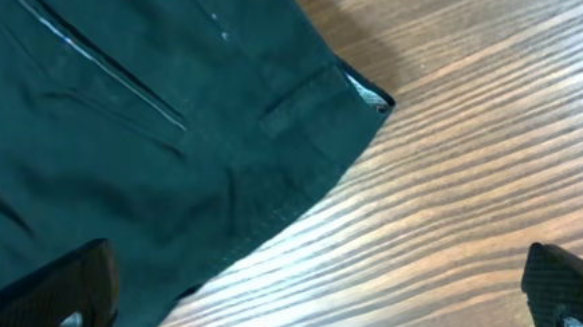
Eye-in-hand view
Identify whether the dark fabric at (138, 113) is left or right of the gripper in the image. left
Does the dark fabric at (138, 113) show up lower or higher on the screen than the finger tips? higher
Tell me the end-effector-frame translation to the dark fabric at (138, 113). 3.9in to the left, 1.1in down, 5.1in forward
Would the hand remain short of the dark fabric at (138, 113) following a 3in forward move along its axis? yep
